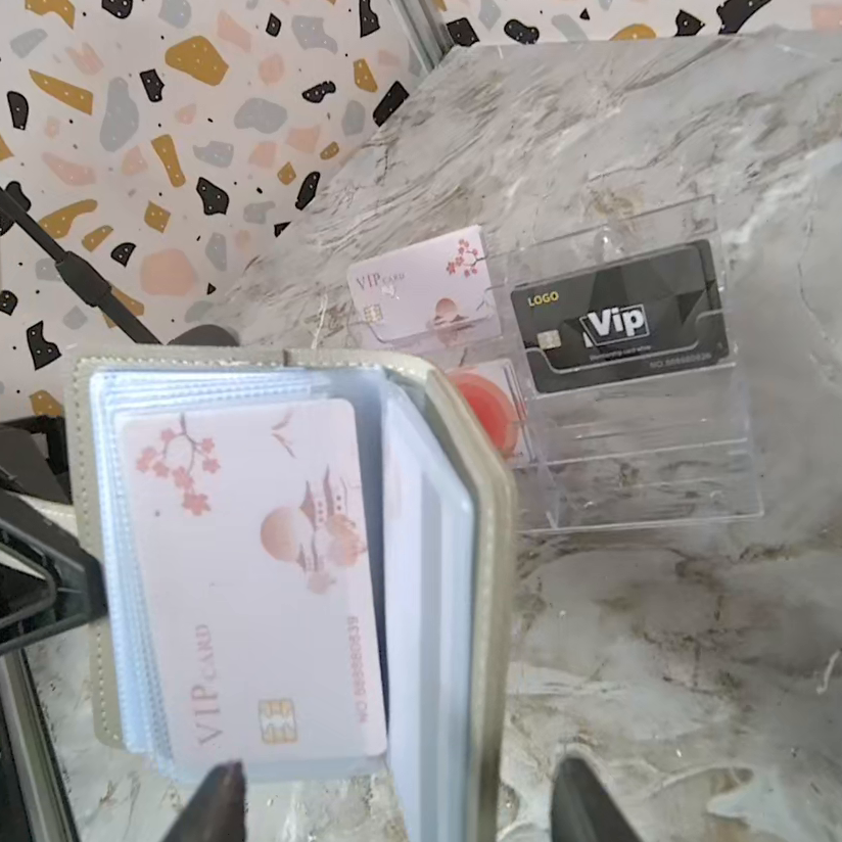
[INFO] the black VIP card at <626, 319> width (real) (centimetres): 5.4
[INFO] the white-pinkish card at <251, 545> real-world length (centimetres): 8.6
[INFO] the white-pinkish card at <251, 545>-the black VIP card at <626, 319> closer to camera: white-pinkish card
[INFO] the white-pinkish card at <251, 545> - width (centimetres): 5.6
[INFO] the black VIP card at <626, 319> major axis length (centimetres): 9.2
